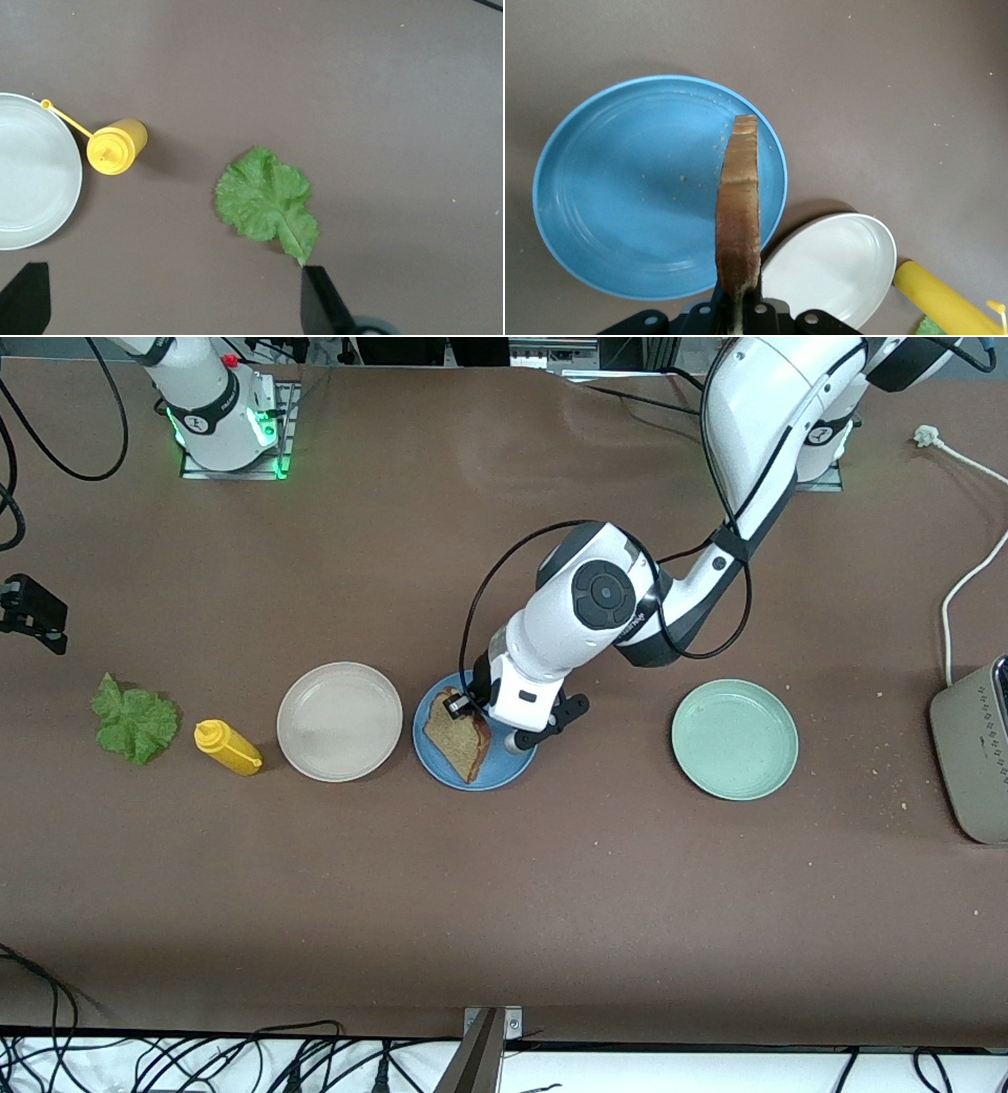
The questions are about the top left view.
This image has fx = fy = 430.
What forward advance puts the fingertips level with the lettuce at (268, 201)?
15.4 inches

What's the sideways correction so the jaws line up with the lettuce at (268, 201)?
3.7 inches right

